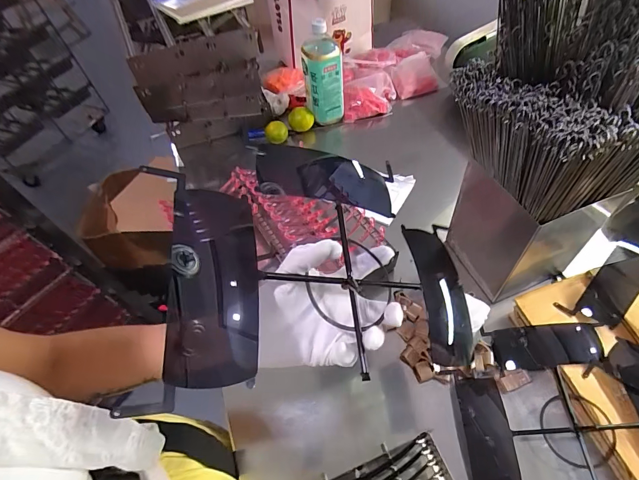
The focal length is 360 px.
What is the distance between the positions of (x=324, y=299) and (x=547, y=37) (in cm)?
39.5

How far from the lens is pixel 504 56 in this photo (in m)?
0.421

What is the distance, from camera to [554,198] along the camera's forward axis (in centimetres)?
39.6

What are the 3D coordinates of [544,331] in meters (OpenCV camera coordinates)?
(0.384, 0.156, 0.568)

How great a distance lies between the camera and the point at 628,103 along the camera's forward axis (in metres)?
0.351

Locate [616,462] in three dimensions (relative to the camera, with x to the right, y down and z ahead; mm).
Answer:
(375, 282, 408)

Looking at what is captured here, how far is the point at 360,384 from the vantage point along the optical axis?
2.445 ft

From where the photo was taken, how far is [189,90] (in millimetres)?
827

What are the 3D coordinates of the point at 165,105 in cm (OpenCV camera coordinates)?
(-32.7, -28.6, 81.3)

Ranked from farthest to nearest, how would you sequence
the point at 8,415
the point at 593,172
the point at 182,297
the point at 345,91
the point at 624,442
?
1. the point at 345,91
2. the point at 624,442
3. the point at 593,172
4. the point at 182,297
5. the point at 8,415

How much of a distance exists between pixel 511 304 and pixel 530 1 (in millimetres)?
439

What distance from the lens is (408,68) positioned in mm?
967

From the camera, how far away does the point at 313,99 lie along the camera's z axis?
86.5 centimetres

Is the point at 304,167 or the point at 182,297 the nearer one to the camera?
the point at 182,297

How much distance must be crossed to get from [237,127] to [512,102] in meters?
0.685

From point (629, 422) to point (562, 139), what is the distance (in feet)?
1.261

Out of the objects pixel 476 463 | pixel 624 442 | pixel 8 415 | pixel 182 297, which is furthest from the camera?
pixel 476 463

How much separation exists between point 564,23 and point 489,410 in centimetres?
53.1

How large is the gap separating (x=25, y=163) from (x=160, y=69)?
2.166m

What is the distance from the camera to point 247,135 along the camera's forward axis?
0.941 metres

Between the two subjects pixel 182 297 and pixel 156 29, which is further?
pixel 156 29

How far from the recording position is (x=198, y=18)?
80.8 cm

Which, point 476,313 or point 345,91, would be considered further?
point 345,91
